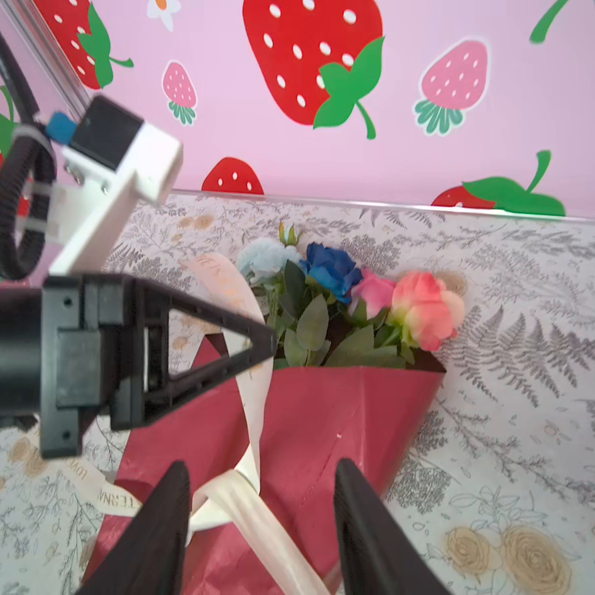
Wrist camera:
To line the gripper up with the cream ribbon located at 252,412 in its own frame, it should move 0.4 cm to the left and 5.9 cm down.
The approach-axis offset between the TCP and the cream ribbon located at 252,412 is 8.1 cm.
